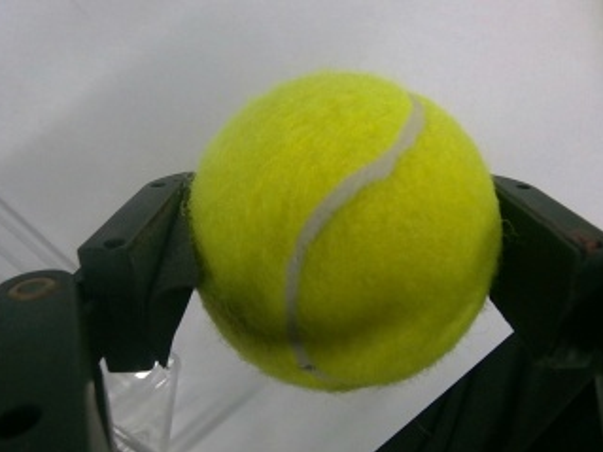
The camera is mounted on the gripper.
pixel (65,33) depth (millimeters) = 172
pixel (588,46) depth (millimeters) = 218
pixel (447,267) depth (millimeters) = 64
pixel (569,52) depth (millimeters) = 217
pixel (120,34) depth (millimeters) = 176
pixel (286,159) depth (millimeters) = 62
